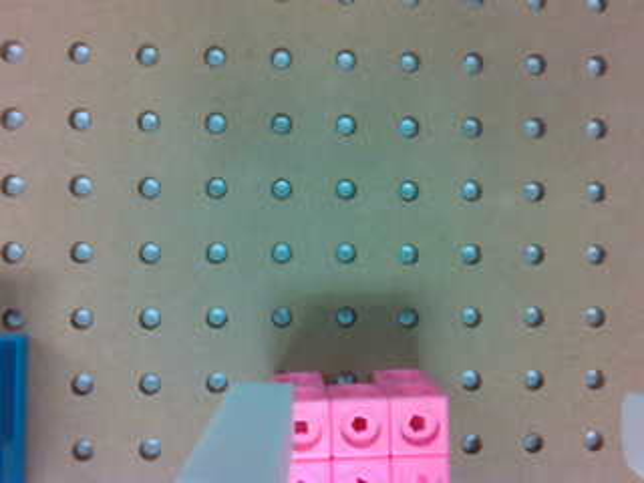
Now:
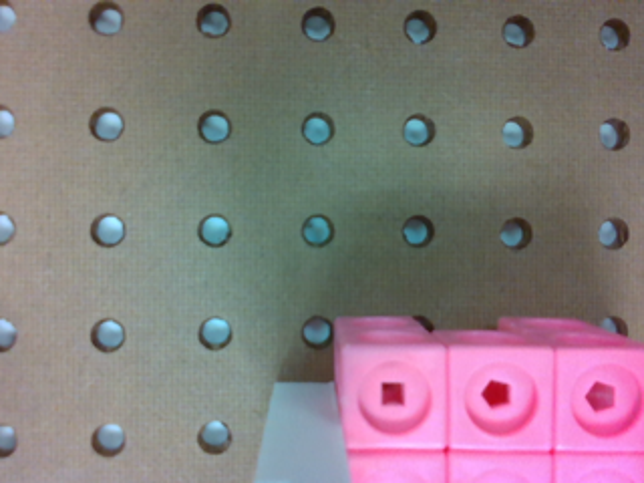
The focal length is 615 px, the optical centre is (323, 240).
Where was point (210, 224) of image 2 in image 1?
[213, 312]
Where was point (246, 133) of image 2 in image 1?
[236, 257]
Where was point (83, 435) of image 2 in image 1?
[134, 447]
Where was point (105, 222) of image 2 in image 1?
[148, 312]
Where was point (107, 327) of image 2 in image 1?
[149, 379]
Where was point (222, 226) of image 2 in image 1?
[221, 314]
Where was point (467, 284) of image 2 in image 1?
[377, 351]
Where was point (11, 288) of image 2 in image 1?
[90, 356]
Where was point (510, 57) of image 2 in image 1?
[403, 208]
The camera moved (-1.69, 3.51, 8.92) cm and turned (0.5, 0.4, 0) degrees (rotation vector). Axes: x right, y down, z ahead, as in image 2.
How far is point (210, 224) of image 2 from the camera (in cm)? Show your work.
Match in image 1: (213, 312)
Lens distortion: small
With the camera's turn undone = (213, 312) rotated by (-0.5, -0.4, 0) degrees = (208, 318)
Shift in y = 318 - 224 = 94 px
Pixels from centre = 318 - 240 = 78 px
Depth = (focal length * move down - pixels from centre * move ahead) / shift = (615 * 3.51 - 78 * 8.92) / 94 = (2158.65 - 695.76) / 94 = 1462.89 / 94 = 15.6 cm
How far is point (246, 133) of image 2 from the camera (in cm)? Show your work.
Match in image 1: (236, 257)
Lens distortion: small
With the camera's turn undone = (236, 257) rotated by (-0.5, -0.4, 0) degrees = (232, 262)
Shift in y = 262 - 133 = 129 px
Pixels from centre = 262 - 240 = 22 px
Depth = (focal length * move down - pixels from centre * move ahead) / shift = (615 * 3.51 - 22 * 8.92) / 129 = (2158.65 - 196.24) / 129 = 1962.41 / 129 = 15.2 cm
